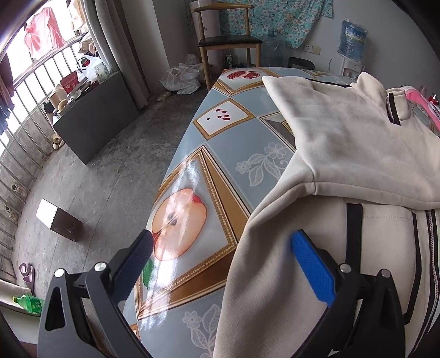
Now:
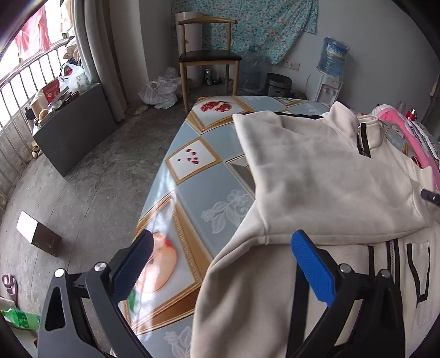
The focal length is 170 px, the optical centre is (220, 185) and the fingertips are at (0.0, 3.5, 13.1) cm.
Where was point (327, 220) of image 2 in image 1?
[373, 175]
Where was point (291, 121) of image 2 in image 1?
[322, 86]
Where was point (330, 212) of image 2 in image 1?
[374, 169]
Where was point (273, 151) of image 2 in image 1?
[308, 108]
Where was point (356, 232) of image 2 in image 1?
[402, 193]
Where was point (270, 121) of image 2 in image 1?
[300, 83]
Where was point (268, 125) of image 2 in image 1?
[299, 87]
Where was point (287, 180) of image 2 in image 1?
[327, 133]
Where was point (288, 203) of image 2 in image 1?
[331, 153]
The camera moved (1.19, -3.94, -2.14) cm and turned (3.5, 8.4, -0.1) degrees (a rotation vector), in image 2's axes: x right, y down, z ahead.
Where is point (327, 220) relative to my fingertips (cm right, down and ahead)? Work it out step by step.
Same point in image 1: (373, 175)
Lens distortion: too large to triangulate
Estimated depth ~ 15.4 cm
Right of the camera ~ 11.6 cm
Down from the camera ~ 3.8 cm
From the fingertips = (right, down, depth) - fingertips = (11.6, 3.8, 15.4) - (0.0, 3.5, 13.1) = (11.6, 0.3, 2.3) cm
Between the fingers? no
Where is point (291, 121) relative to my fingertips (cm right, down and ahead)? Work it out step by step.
Same point in image 1: (322, 86)
Lens distortion: too large to triangulate
Estimated depth ~ 27.2 cm
Right of the camera ~ 13.0 cm
Down from the camera ~ -11.7 cm
From the fingertips = (right, down, depth) - fingertips = (13.0, -11.7, 27.2) - (0.0, 3.5, 13.1) = (13.0, -15.2, 14.1) cm
Between the fingers? no
